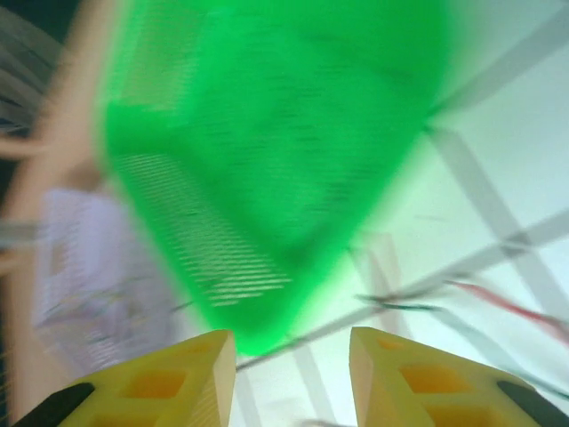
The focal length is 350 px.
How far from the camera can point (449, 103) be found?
0.803 ft

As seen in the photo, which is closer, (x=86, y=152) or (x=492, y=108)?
(x=492, y=108)

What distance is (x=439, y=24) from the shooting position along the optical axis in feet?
0.82

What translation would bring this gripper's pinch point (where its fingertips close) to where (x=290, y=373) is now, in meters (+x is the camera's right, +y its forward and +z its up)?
(0.004, 0.240, -0.114)

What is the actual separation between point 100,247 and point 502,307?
0.63 meters

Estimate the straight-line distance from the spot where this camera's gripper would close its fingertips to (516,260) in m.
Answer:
0.19

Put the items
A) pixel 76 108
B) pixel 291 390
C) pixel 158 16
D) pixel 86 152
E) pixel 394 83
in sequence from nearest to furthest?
pixel 394 83
pixel 291 390
pixel 158 16
pixel 76 108
pixel 86 152

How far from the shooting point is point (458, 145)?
0.789 feet

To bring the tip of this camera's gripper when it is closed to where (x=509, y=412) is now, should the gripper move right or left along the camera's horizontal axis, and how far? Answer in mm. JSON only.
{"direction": "right", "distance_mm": 33}

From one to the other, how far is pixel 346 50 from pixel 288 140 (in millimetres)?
94

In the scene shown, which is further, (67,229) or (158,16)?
(67,229)

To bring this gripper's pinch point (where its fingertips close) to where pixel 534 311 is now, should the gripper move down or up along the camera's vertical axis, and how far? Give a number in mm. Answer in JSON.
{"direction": "down", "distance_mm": 22}

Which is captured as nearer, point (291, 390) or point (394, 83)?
point (394, 83)

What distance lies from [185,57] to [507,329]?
436mm

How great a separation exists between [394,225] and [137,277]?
0.999ft

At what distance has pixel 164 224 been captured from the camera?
1.092ft

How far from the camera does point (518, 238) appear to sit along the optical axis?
0.706 feet

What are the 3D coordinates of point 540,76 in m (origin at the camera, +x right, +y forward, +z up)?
(0.155, 0.210, 0.085)

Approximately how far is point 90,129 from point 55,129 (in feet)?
0.16

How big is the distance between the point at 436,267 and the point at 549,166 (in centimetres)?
9.2

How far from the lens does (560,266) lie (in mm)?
201

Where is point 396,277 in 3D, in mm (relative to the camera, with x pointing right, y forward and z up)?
(86, 266, -45)

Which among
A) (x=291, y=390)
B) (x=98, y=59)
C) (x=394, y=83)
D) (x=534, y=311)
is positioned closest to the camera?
(x=534, y=311)

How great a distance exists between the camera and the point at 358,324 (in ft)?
0.94

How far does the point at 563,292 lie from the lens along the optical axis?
200 millimetres

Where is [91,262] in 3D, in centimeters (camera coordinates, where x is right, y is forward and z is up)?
(-36.6, 66.2, -8.7)

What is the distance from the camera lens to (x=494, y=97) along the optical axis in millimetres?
226
